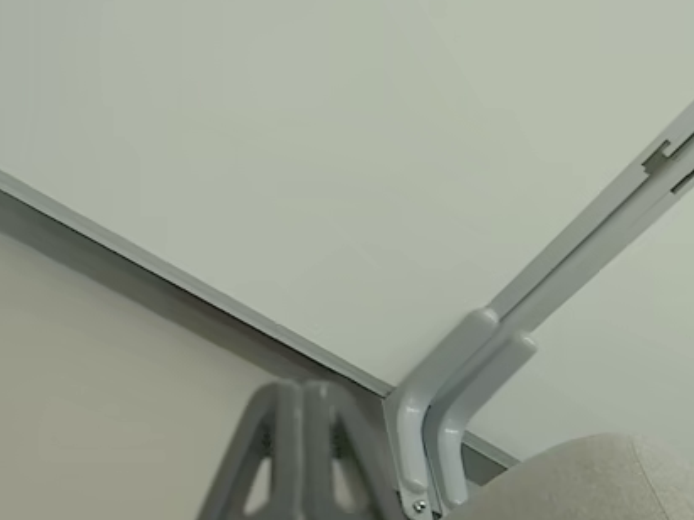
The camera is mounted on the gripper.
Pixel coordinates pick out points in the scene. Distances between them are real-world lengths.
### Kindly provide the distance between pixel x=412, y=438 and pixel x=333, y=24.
471 millimeters

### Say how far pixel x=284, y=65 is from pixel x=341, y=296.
276 millimeters

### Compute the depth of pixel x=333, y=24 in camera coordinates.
802 millimeters

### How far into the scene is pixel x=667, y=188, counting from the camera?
930 millimeters

